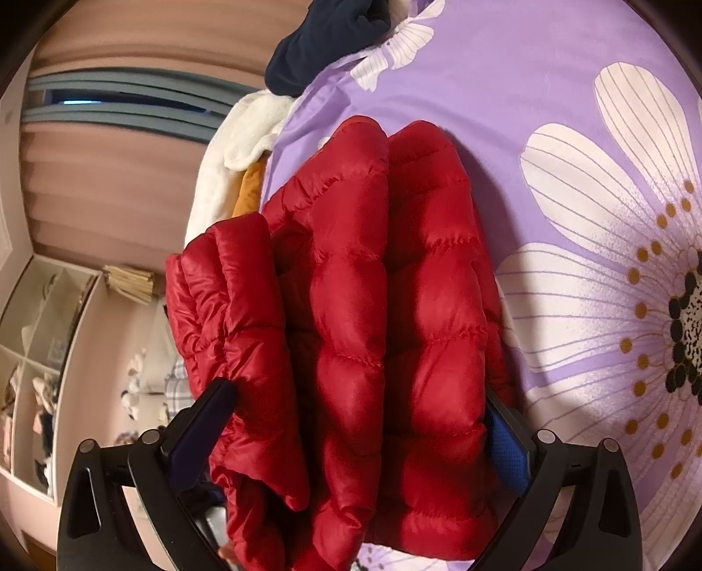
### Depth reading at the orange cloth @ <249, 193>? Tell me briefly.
49.6 cm or so.

